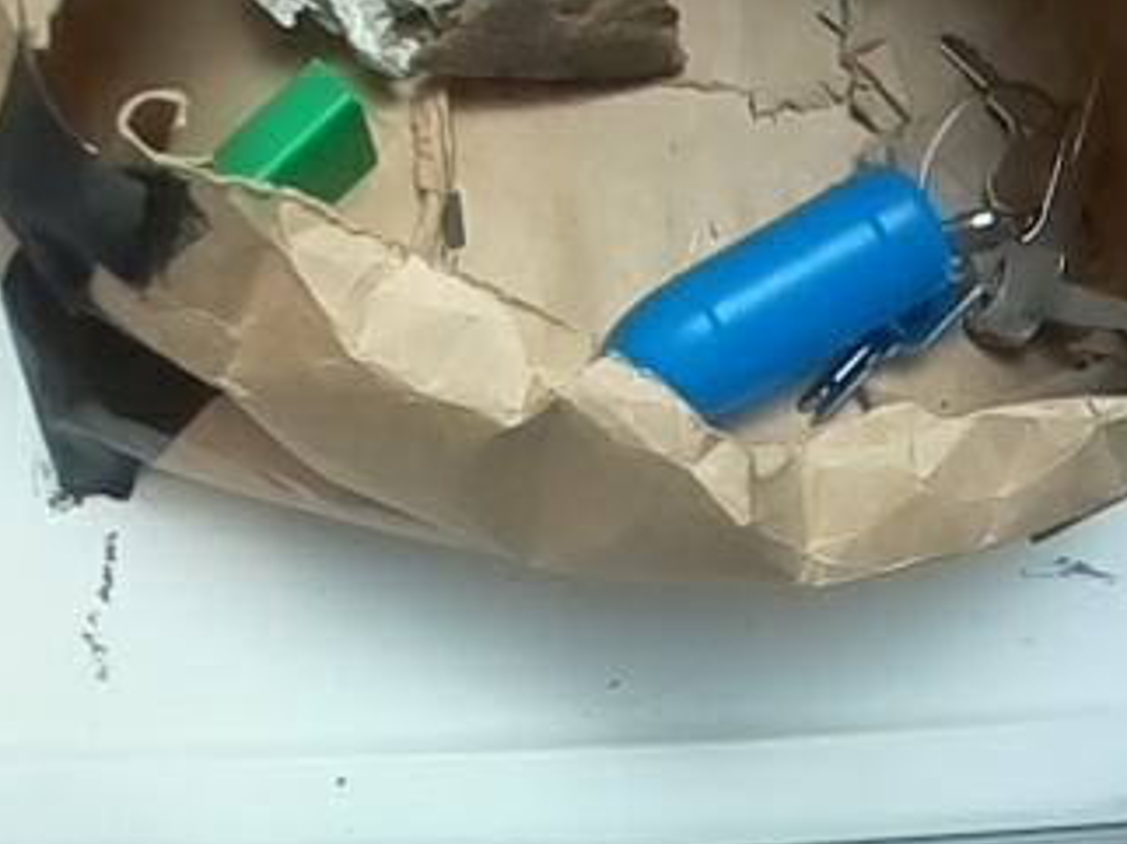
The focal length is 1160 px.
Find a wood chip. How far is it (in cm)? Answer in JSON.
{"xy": [558, 36], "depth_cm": 27.9}
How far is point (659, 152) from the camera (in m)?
0.290
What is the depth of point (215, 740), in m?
0.284
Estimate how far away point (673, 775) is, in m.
0.280
